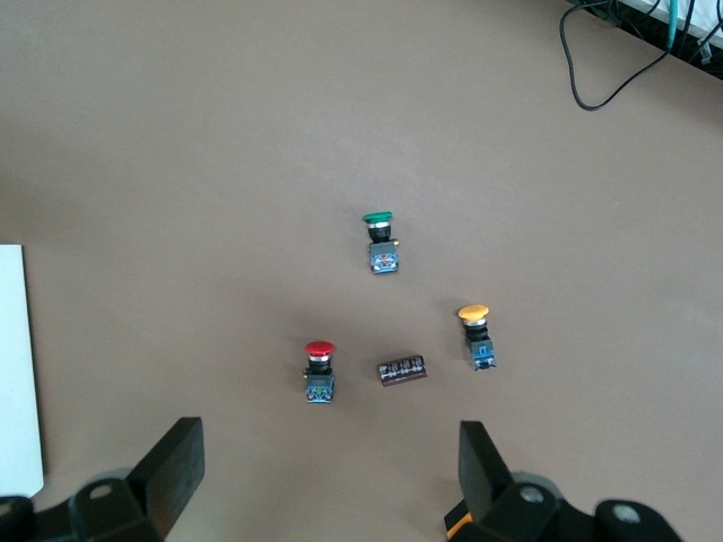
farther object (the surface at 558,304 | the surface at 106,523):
The surface at 558,304
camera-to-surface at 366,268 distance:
59.1 cm
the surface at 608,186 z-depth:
57.6 cm
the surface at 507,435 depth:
60.8 cm
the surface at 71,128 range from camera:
57.9 cm
